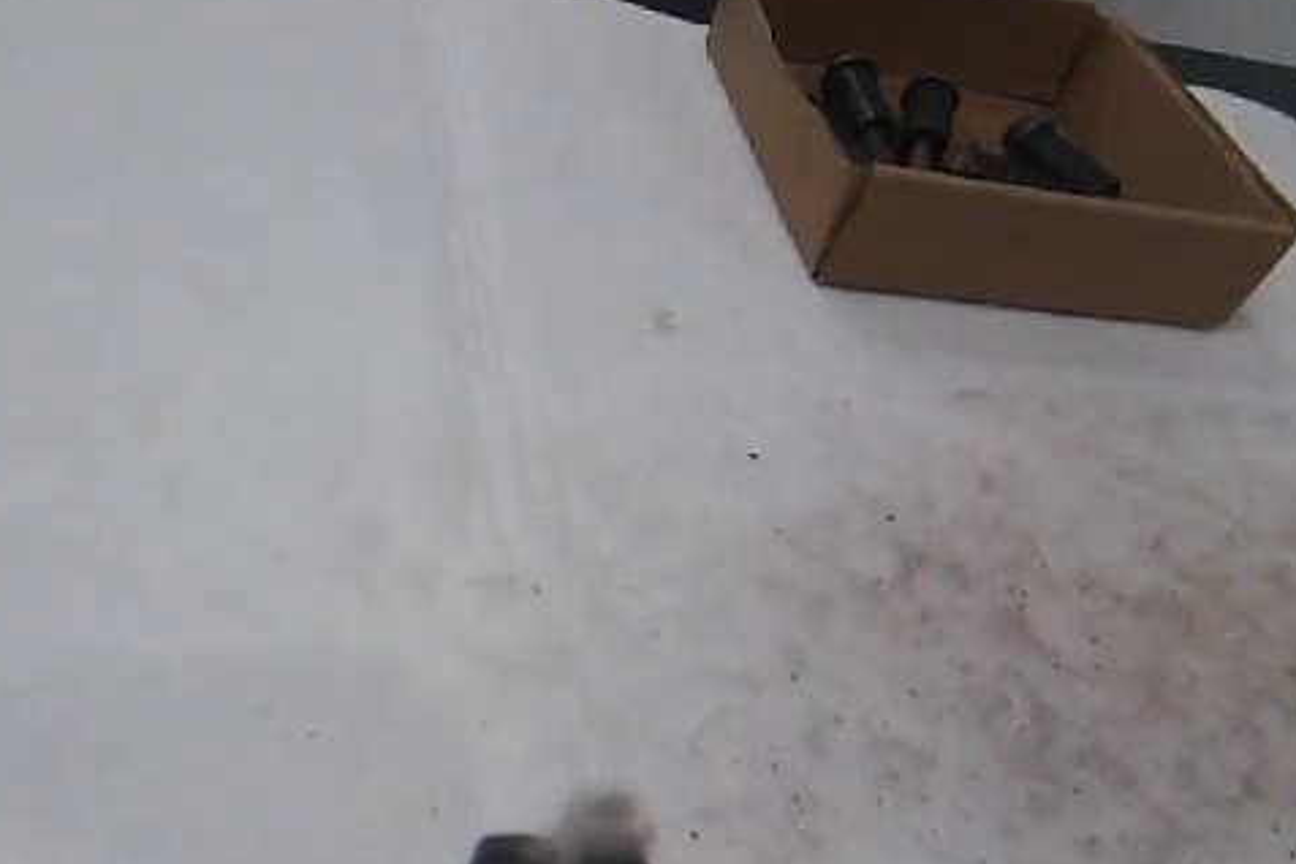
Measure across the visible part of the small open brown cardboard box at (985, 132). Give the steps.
Actual size ≈ 17.7 cm
Opposite edges: (730, 102), (1253, 164)
Size in the image = sqrt((1253 - 730)^2 + (164 - 102)^2) = 527 px
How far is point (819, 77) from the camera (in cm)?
50.7
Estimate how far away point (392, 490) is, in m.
0.303
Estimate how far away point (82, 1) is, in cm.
41.7
